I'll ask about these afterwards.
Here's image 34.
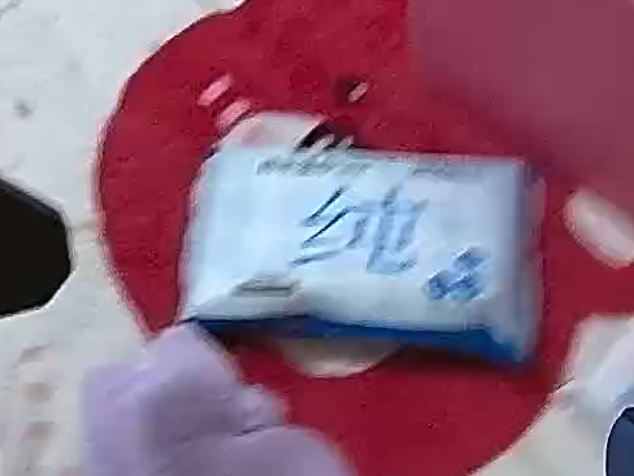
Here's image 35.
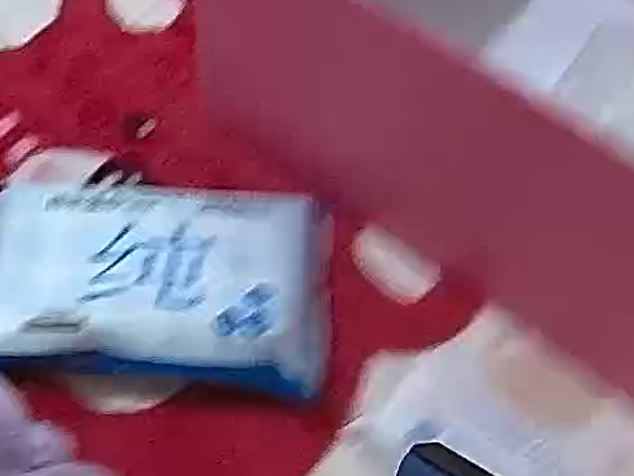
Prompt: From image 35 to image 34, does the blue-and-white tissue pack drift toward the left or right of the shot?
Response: right

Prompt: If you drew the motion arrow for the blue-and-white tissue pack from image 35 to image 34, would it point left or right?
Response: right

